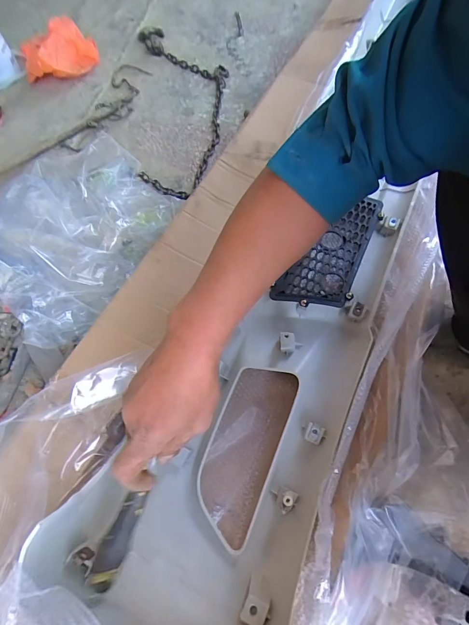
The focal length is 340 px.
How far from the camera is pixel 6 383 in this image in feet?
2.058

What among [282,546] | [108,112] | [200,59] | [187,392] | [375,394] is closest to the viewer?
[187,392]

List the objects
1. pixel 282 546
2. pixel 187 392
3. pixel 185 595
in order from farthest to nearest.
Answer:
pixel 282 546
pixel 185 595
pixel 187 392

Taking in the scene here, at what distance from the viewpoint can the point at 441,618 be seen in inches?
17.80

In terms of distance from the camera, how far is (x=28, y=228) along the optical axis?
722 millimetres

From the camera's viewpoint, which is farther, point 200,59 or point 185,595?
point 200,59

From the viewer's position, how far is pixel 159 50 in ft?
3.326

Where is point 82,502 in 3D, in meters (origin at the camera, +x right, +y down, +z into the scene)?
(-0.177, 0.221, 0.394)

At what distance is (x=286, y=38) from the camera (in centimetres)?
101.2

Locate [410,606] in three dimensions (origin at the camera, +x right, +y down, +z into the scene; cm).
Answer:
(25.3, 42.1, 48.6)

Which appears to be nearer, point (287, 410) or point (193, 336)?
point (193, 336)

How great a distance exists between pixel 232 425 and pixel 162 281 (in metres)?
0.256

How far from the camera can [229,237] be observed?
33.9 centimetres

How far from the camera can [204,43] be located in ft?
3.394

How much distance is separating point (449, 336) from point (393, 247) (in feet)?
0.589

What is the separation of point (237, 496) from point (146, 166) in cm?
73.6

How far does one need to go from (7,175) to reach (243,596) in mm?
981

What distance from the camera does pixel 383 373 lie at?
1.681 ft

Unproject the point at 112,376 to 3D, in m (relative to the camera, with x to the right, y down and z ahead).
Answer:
(-0.157, 0.083, 0.437)

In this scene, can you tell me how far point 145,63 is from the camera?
101.7 centimetres

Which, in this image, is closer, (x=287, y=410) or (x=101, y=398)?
(x=101, y=398)

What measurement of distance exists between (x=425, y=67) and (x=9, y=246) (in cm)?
74.2

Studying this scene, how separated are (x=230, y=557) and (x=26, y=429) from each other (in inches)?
11.58
